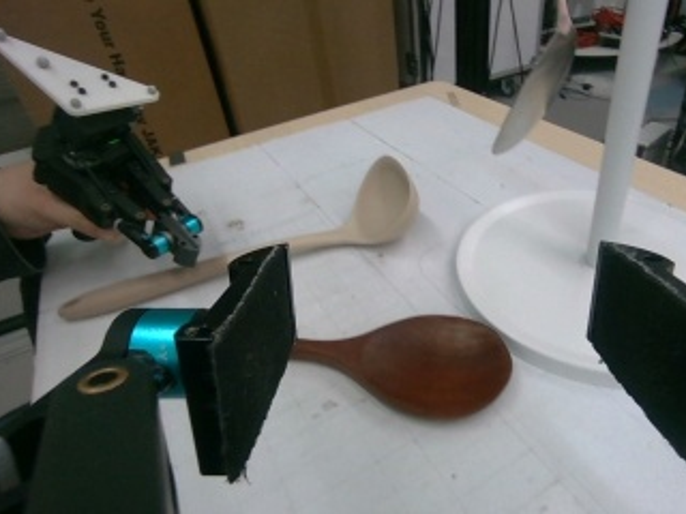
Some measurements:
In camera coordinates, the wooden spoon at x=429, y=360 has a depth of 0.285 m.
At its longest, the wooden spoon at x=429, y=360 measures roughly 0.108 m.
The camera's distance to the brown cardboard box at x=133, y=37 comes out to 1.601 m.
